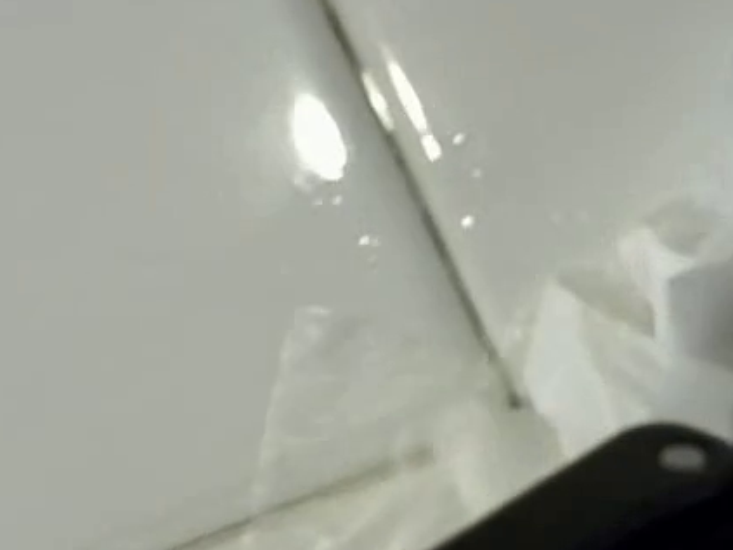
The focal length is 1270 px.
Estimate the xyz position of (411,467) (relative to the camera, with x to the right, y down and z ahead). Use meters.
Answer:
(0.007, 0.028, 0.189)

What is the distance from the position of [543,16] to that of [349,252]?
0.142 ft

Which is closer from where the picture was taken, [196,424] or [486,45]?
[486,45]

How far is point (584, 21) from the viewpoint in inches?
6.46

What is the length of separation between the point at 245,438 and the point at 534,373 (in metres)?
0.05

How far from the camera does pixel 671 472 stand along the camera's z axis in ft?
0.38

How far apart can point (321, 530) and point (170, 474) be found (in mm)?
24

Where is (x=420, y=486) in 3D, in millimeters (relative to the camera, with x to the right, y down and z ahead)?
(8, 31, 190)

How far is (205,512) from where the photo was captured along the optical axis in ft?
0.66

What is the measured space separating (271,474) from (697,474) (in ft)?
0.30

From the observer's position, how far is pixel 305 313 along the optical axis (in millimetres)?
187

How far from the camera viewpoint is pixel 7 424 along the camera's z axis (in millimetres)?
204

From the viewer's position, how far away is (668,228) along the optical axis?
0.16m

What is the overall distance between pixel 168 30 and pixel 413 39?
1.32 inches

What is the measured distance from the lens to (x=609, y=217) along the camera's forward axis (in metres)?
0.17

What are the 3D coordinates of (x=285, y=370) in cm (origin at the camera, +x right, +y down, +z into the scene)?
(-1.1, 1.4, 19.0)

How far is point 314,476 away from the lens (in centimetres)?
19.4

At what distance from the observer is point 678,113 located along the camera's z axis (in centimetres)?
16.4
